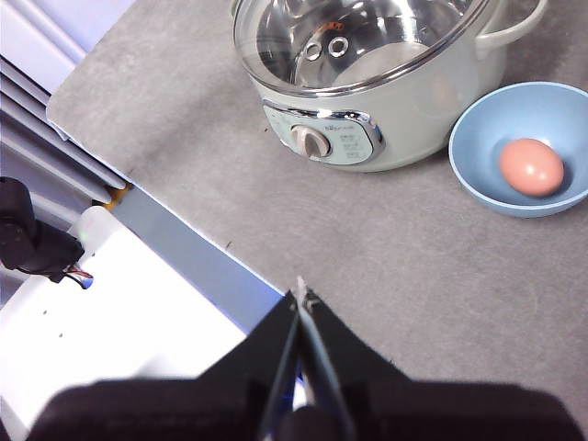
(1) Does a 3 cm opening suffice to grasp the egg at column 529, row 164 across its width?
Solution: No
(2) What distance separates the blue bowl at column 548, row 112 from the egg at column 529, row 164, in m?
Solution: 0.06
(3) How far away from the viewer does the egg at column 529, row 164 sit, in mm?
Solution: 342
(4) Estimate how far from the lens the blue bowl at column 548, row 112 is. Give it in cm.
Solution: 36
